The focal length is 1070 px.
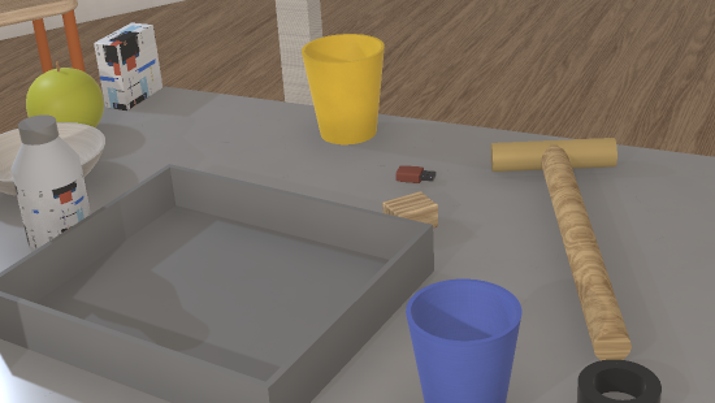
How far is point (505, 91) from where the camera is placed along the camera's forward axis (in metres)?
2.933

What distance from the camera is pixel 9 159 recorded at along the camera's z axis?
3.415ft

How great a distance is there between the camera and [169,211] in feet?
3.116

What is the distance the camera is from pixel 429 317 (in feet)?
2.246

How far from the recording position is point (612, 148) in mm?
965

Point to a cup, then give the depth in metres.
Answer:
(345, 85), 1.018 metres

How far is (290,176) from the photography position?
1.004m

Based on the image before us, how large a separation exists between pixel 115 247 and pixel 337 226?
0.191 m

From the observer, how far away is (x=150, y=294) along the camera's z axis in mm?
831

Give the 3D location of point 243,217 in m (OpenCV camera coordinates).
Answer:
(-0.098, 0.014, 0.921)

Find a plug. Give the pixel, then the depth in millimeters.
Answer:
(414, 174), 971 millimeters

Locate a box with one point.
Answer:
[129,65]

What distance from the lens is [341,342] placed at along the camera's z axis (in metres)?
0.730

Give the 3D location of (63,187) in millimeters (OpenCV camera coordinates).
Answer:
(-236, -11, 854)
